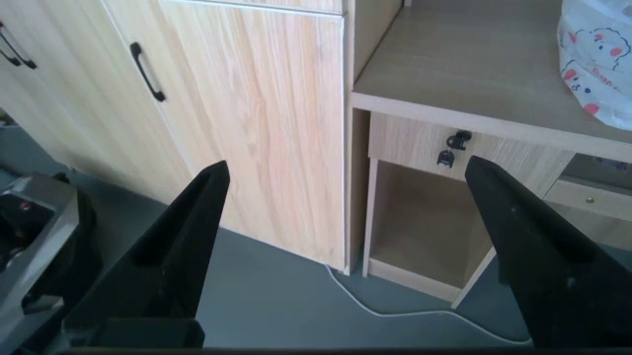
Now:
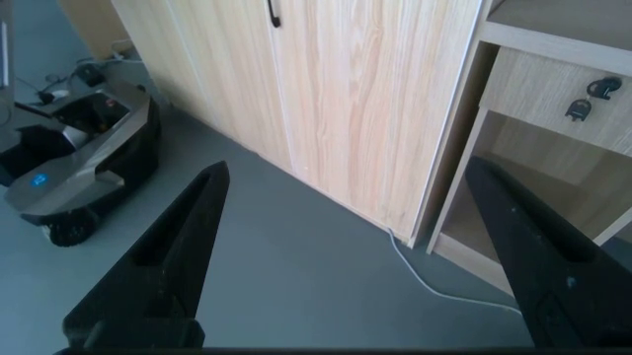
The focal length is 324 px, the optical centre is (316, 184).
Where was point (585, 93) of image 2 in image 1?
[446, 145]
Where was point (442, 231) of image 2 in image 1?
[371, 256]
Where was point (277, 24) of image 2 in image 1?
[162, 98]
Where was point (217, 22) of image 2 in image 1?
[100, 96]
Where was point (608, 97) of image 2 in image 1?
[464, 147]
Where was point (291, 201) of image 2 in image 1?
[224, 253]
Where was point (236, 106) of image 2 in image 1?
[144, 169]
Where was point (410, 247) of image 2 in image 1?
[347, 274]
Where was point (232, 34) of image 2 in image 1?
[119, 106]
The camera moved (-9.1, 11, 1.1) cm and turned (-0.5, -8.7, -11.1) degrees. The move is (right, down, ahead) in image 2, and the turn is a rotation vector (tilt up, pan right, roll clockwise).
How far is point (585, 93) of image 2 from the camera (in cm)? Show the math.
Same point in image 1: (446, 145)
Lens distortion: small
With the camera's turn undone = (446, 145) rotated by (0.5, 8.7, 11.1) degrees = (513, 172)
Shift in y = 172 - 93 = 79 px
Pixels from centre = 172 - 184 = -12 px
Depth = (focal length * move down - pixels from centre * move ahead) / shift = (324 * 11 - (-12) * 1.1) / 79 = (3564 - (-13.2)) / 79 = 3577.2 / 79 = 45.3 cm
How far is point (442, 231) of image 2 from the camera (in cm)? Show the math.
Same point in image 1: (371, 256)
Lens distortion: small
With the camera's turn undone = (371, 256) rotated by (0.5, 8.7, 11.1) degrees = (407, 270)
Shift in y = 270 - 231 = 39 px
Pixels from centre = 270 - 184 = 86 px
Depth = (focal length * move down - pixels from centre * move ahead) / shift = (324 * 11 - 86 * 1.1) / 39 = (3564 - 94.6) / 39 = 3469.4 / 39 = 89.0 cm
